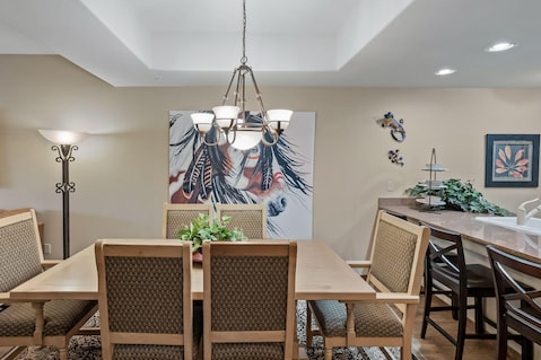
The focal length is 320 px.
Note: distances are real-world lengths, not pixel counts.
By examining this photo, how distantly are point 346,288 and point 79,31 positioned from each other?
2.36 metres

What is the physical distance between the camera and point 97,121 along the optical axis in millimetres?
3651

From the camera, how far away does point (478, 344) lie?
103 inches

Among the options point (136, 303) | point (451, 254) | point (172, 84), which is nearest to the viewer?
point (136, 303)

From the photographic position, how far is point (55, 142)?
327 centimetres

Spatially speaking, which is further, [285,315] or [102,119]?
[102,119]

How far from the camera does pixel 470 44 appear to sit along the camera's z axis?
2462mm

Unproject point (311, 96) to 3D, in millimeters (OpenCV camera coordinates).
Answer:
(466, -992, 3863)

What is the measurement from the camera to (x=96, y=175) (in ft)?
12.1

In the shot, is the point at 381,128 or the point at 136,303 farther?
the point at 381,128

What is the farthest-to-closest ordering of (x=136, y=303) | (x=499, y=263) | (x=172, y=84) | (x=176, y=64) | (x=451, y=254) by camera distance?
1. (x=172, y=84)
2. (x=176, y=64)
3. (x=451, y=254)
4. (x=499, y=263)
5. (x=136, y=303)

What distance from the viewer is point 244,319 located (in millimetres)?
1565

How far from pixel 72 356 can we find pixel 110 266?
1267 mm

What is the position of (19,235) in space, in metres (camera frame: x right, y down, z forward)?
(-1.65, 0.36, 2.01)

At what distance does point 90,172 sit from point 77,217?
562 millimetres

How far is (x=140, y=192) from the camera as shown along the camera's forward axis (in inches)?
148

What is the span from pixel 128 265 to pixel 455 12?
7.31 ft

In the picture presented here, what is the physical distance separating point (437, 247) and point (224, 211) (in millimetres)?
1684

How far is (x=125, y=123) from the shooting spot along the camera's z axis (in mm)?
3686

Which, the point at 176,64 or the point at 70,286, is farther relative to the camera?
the point at 176,64

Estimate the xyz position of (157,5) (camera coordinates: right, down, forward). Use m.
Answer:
(-0.90, -1.39, 2.46)

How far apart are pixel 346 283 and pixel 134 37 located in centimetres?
244

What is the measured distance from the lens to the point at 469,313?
2.94m
